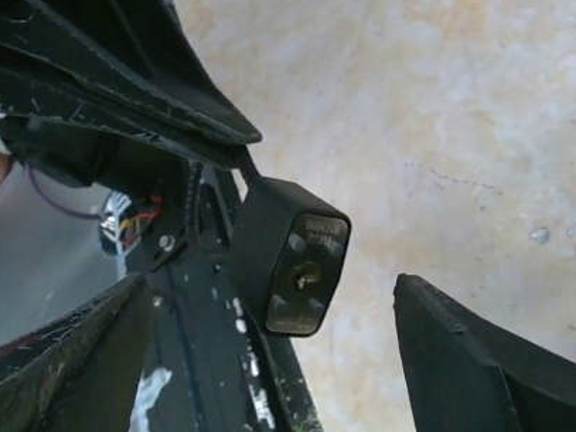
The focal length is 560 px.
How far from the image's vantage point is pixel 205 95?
18.9 centimetres

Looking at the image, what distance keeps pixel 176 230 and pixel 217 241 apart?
0.049m

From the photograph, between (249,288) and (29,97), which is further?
(29,97)

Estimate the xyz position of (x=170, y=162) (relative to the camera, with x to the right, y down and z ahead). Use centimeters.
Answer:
(-10.9, -5.0, 51.5)

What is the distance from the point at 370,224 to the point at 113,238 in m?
0.302

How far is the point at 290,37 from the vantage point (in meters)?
0.472

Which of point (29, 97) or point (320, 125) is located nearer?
point (29, 97)

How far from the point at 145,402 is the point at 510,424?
15.97 inches

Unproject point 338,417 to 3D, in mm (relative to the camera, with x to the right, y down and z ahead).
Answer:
(30, 116, 321)

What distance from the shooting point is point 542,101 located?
297mm

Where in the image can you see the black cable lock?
(296,271)

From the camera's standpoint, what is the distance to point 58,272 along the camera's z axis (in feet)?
2.005

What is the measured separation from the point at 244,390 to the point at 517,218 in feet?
0.687

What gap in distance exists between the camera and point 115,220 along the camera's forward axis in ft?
1.825

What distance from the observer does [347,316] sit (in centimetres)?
34.0

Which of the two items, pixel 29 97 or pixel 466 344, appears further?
pixel 29 97

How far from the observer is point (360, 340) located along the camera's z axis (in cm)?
32.9

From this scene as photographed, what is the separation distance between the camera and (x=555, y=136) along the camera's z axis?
28.6 centimetres
